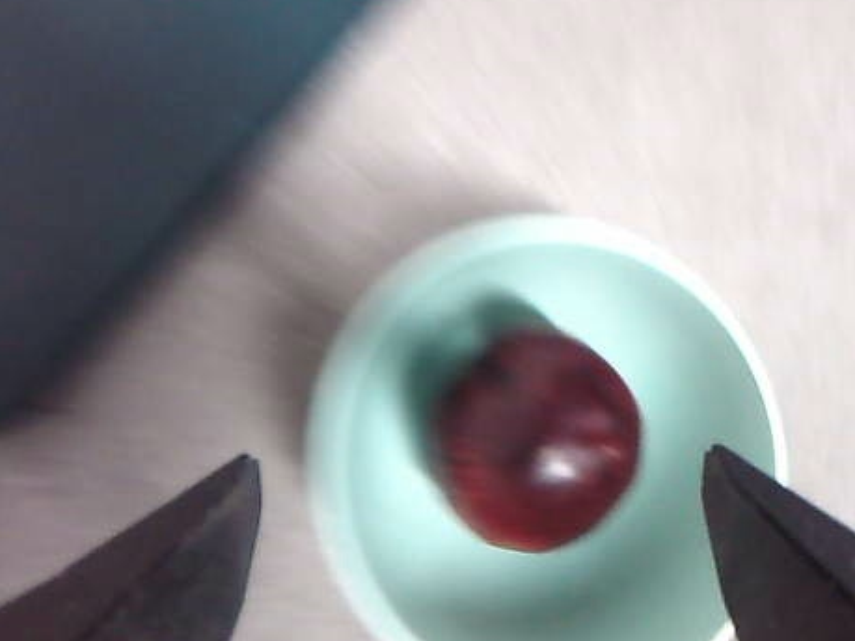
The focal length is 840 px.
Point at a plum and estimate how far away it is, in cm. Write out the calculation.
Location: (539, 420)
Edge pixels: (462, 515), (609, 368)
Apparent size = sqrt((609 - 462)**2 + (515 - 368)**2) = 208 px
Real size ~ 5.4 cm
Distance from the camera = focal length * real size / apparent size = 840 * 5.4 / 208 = 21.8 cm
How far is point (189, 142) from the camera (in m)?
0.264
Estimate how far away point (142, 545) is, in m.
0.094
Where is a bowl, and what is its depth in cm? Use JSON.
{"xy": [593, 625], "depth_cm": 23.7}
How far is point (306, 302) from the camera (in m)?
0.265
